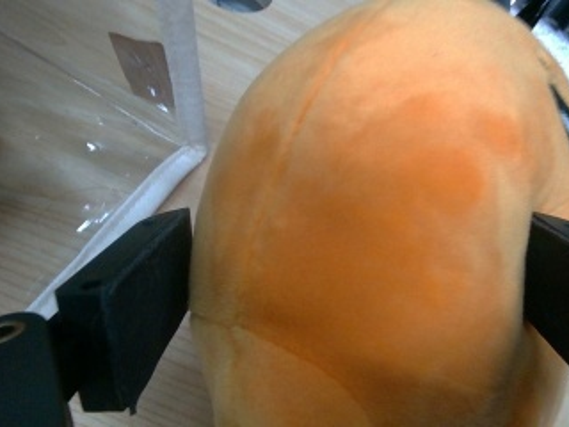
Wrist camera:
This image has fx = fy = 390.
Pixel column 8, row 152 or pixel column 89, row 273, which one's closer? Answer: Pixel column 89, row 273
Camera distance of the orange plush toy at column 381, row 214 in mm? Answer: Roughly 72mm
what depth is pixel column 276, row 146 at
Measure in mm. Answer: Roughly 78mm
Tell me how far into the scene pixel column 424, row 232 sits, measured from the camera. Measure in mm. Answer: Roughly 70mm
What depth would a depth sensor at the camera report for pixel column 347, row 241 in mm? Answer: Roughly 73mm
Quick one: depth of pixel column 112, row 314 in mm? Answer: Roughly 64mm
